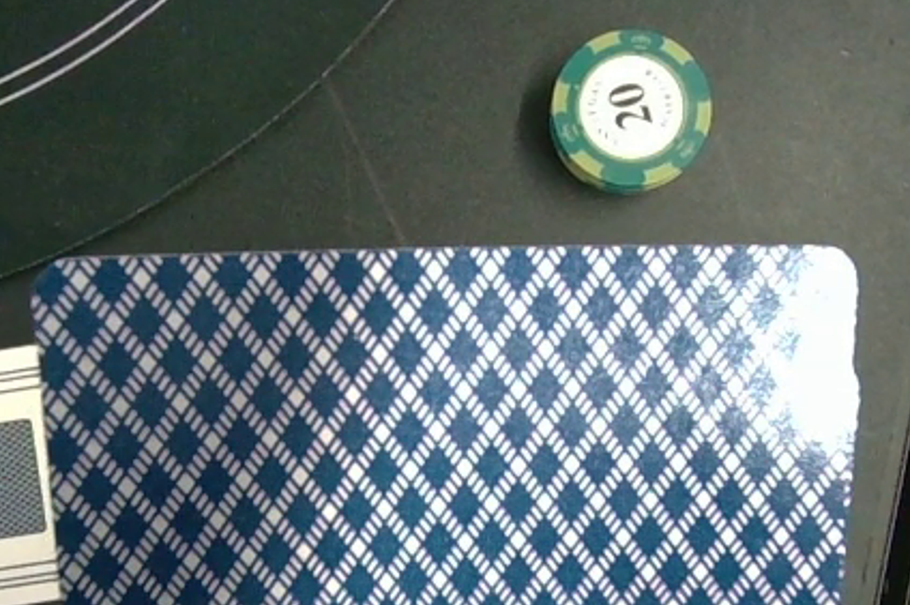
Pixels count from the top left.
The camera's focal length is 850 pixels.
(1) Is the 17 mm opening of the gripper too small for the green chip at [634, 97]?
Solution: yep
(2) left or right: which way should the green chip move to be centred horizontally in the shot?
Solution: left
